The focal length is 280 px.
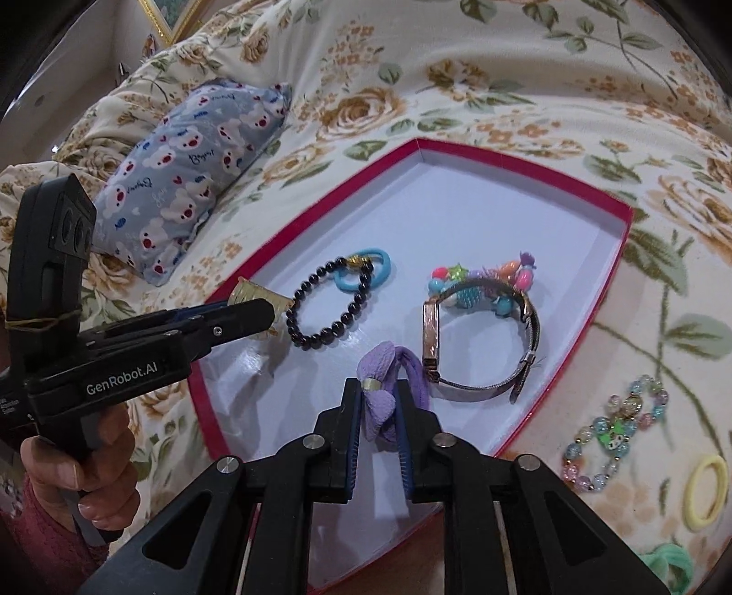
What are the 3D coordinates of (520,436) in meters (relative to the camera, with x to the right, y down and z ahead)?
(0.067, 0.055, 0.105)

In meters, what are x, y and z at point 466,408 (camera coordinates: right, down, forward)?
(0.045, 0.045, 0.123)

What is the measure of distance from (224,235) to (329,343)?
334 mm

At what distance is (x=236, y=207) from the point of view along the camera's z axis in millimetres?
454

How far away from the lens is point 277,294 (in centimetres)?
17.7

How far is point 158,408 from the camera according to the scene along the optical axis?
0.892 ft

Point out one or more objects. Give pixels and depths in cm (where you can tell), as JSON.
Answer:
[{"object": "watch", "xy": [481, 339], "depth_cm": 14.0}, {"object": "purple hair tie", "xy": [384, 380]}]

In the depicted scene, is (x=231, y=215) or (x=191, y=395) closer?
(x=191, y=395)

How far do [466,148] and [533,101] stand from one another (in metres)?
0.231

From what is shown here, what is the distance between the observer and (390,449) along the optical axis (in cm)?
12.5

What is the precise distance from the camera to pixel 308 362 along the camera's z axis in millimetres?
171

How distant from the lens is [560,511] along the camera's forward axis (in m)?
0.046

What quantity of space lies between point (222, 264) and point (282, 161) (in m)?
0.283

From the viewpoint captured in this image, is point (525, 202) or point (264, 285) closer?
point (525, 202)

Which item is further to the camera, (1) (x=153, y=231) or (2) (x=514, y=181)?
(1) (x=153, y=231)

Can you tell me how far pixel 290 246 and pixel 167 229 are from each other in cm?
39.1

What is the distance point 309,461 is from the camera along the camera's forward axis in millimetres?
70

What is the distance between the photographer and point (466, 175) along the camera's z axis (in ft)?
0.730
